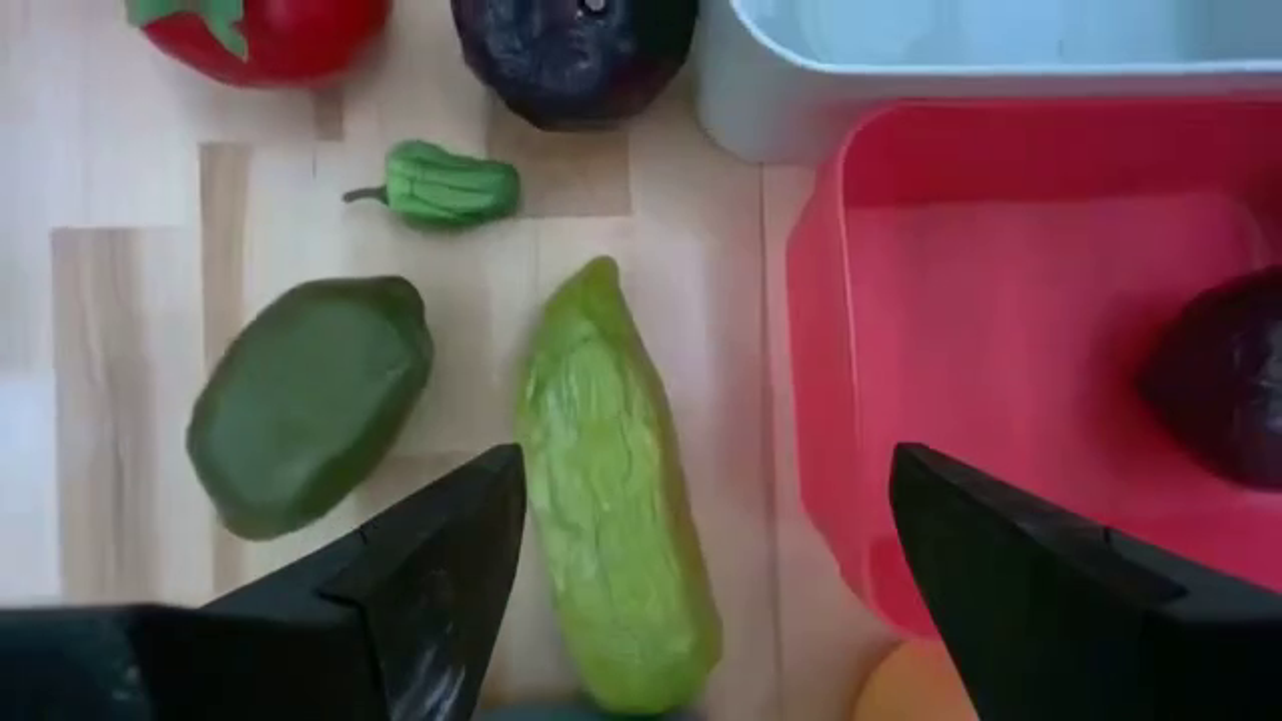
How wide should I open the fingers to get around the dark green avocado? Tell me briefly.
I'd put it at 48 mm.
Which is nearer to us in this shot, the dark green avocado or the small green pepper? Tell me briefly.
The dark green avocado is closer to the camera.
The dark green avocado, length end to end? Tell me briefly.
I'd put the dark green avocado at 72 mm.
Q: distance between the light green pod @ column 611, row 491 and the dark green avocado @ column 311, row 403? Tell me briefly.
That's roughly 77 mm.
